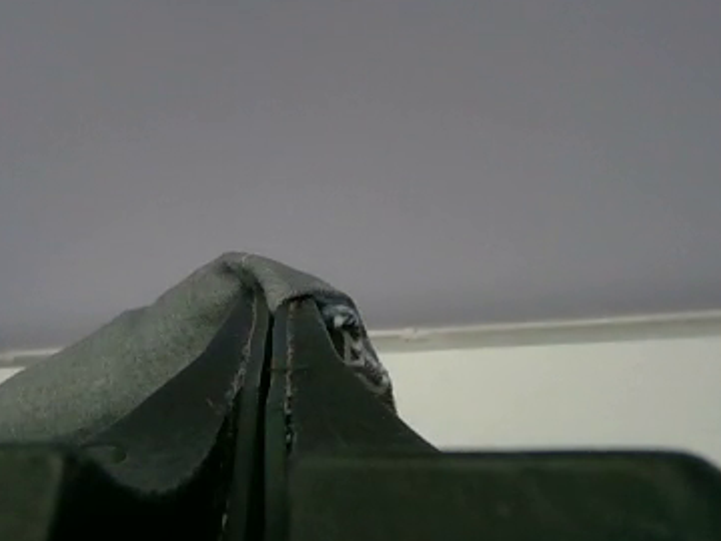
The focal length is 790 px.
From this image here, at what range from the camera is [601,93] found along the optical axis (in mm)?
606

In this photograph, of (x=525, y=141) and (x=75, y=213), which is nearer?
(x=525, y=141)

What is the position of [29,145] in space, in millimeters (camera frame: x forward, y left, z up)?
(744, 324, 122)

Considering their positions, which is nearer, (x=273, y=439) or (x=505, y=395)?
(x=273, y=439)

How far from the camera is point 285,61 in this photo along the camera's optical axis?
62.9 centimetres

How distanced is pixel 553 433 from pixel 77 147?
1.659 ft

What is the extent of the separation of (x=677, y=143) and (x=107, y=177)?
0.51 metres

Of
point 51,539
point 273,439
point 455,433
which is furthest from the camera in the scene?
point 455,433

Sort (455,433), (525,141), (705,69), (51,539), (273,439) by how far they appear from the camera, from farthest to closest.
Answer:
(455,433), (525,141), (705,69), (273,439), (51,539)

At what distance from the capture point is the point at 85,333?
954 millimetres

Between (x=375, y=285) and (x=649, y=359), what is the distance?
26.0 centimetres

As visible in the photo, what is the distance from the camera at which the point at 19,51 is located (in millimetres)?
663

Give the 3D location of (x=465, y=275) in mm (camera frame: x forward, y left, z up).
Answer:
(772, -99, -4)

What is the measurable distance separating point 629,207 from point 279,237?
32.2 centimetres

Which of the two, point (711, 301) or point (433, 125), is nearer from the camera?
point (433, 125)

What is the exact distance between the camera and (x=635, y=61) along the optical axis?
58.3 centimetres

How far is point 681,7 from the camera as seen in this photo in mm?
548

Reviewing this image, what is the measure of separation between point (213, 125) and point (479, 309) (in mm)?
319

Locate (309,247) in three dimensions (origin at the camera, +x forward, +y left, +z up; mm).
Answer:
(780, 51, 23)

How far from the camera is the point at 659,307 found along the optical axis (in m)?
0.76

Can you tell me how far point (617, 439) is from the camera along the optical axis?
679 millimetres

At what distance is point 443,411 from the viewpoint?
748mm

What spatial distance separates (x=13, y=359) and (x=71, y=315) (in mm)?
136
